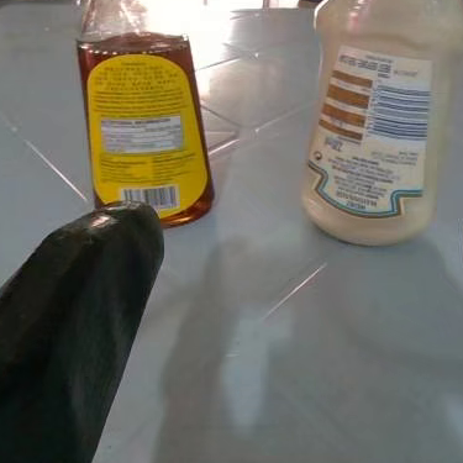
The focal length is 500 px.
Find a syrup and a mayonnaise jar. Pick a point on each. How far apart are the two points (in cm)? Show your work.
Syrup: at (141, 112), depth ≈ 20.4 cm
Mayonnaise jar: at (383, 89), depth ≈ 18.6 cm
Gap in the image plane ≈ 9.5 cm
Depth gap = 20.4 - 18.6 = 1.8 cm
Distance = √(gap in the image plane² + depth gap²) = √(9.5² + 1.8²) = 9.7 cm
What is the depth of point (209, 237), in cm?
23.9
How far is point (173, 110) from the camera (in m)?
0.210
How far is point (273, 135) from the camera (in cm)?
33.5
